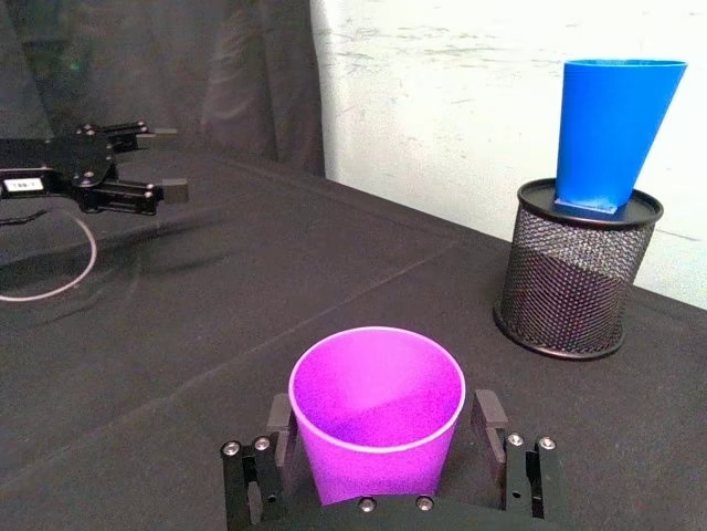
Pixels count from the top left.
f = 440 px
Input: camera to the blue cup distance pls
[centimetres] Leave out the unit.
Output: 24.5
Input: How far back from the lens is the purple cup in centimetres? Leave out the unit.
Output: 17.1
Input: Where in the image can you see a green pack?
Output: Green pack not found.
